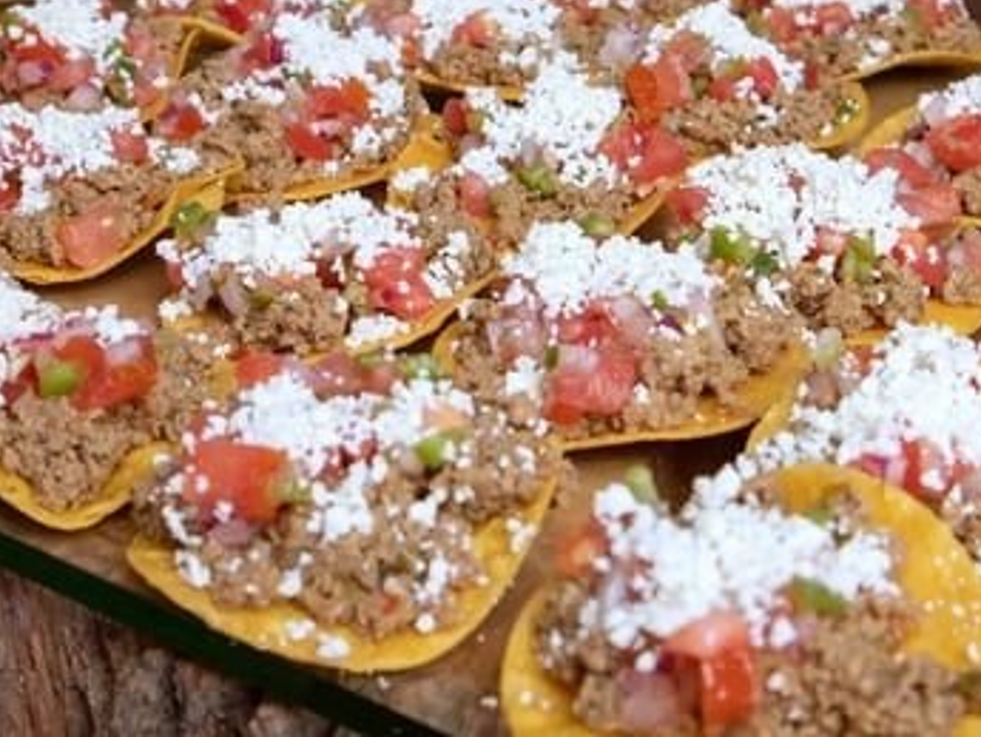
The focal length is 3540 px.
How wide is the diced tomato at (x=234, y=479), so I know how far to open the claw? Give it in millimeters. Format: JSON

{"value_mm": 21}

